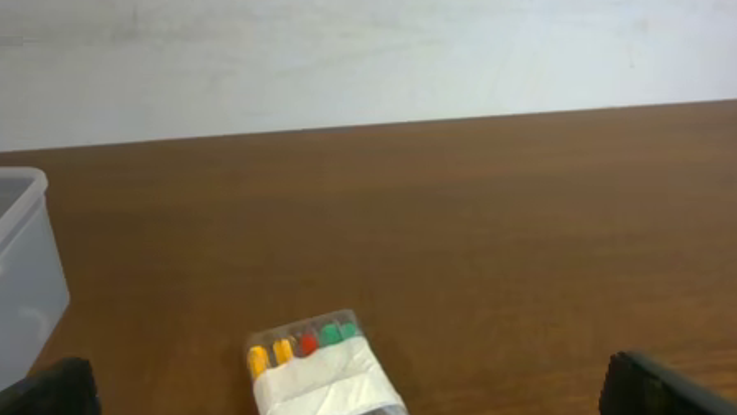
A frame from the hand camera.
[request] If I'm looking through this camera, how far away is the spot at (13, 231)? Spell it out.
[reply] Twenty-eight centimetres
[request] If I'm looking through this camera, how far away is the spot at (558, 246)? Spell it out.
[reply] Forty-two centimetres
[request] If I'm looking through this camera, how far away is the spot at (456, 9)? Spell it out.
[reply] Fifty-eight centimetres
